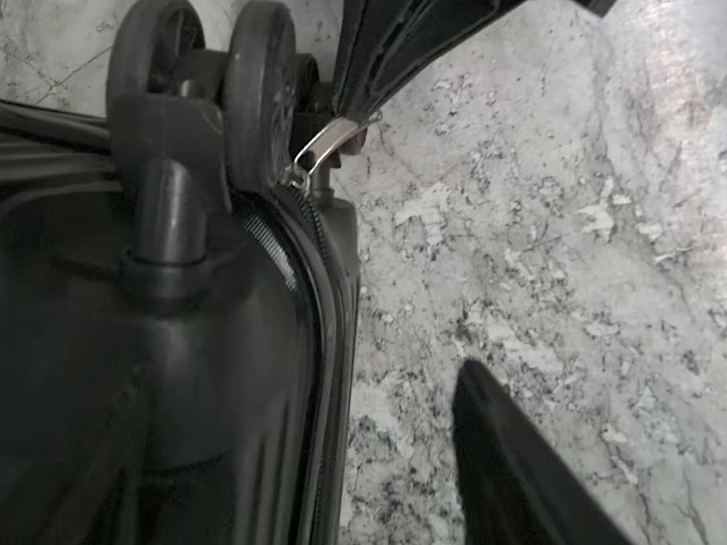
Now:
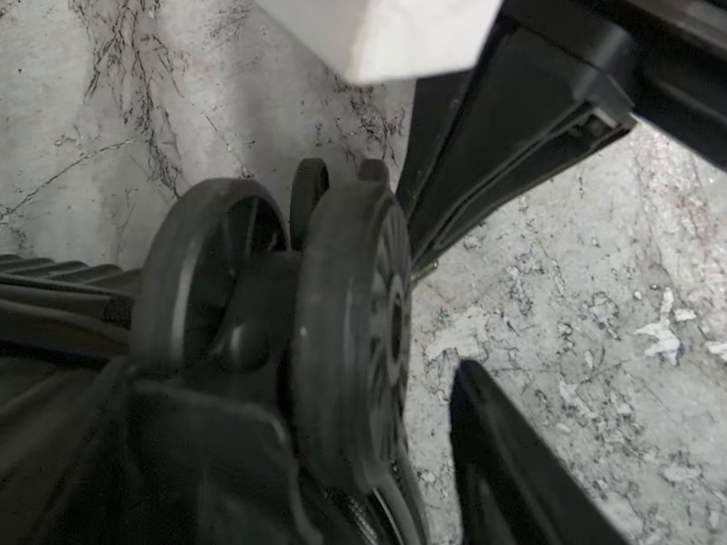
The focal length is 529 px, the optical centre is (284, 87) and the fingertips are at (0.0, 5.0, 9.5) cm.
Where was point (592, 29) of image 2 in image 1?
out of view
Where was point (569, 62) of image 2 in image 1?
out of view
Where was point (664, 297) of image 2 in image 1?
[605, 184]
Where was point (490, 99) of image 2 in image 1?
out of view
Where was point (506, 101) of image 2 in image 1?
out of view
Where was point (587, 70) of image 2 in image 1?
out of view
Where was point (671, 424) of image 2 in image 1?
[598, 289]
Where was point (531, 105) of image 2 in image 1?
out of view
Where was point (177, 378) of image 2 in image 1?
[143, 92]
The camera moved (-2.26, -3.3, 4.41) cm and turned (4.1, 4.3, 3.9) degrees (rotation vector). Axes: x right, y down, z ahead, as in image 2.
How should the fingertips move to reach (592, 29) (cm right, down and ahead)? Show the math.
In image 1: out of view, so can't triangulate
Estimated depth ≈ 11.0 cm
Right of the camera = (x − centre x) × depth ÷ focal length = (592 − 284) × 11.0 ÷ 529 = 6.4 cm
Down from the camera = (y − centre y) × depth ÷ focal length = (29 − 87) × 11.0 ÷ 529 = -1.2 cm
From the fingertips = (right, down, depth) − fingertips = (6.4, -1.2, 11.0) − (0.0, 5.0, 9.5) = (6.4, -6.2, 1.5) cm
If I closed now, would that point be between the fingertips? no
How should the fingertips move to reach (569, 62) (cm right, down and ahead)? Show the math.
In image 1: out of view, so can't triangulate
Estimated depth ≈ 11.3 cm
Right of the camera = (x − centre x) × depth ÷ focal length = (569 − 284) × 11.3 ÷ 529 = 6.1 cm
Down from the camera = (y − centre y) × depth ÷ focal length = (62 − 87) × 11.3 ÷ 529 = -0.5 cm
From the fingertips = (right, down, depth) − fingertips = (6.1, -0.5, 11.3) − (0.0, 5.0, 9.5) = (6.1, -5.5, 1.8) cm
If I closed now, would that point be between the fingertips? no
